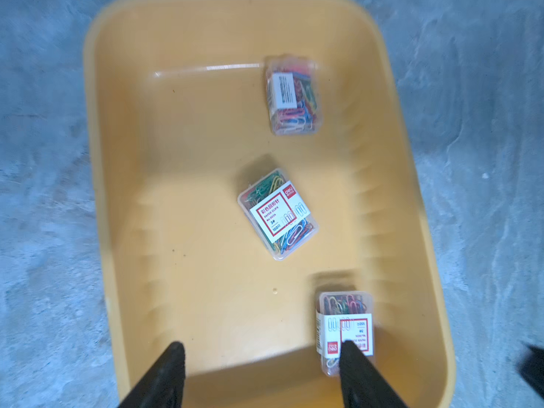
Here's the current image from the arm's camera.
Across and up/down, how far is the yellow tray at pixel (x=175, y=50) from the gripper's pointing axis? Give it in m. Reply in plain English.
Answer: To line the gripper up with the yellow tray at pixel (x=175, y=50) in its own frame, it should move 0.083 meters to the left and 0.109 meters up.
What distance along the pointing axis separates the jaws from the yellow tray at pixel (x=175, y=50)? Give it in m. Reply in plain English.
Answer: Only counting the approach direction, the yellow tray at pixel (x=175, y=50) is forward of the fingertip plane by 0.219 meters.
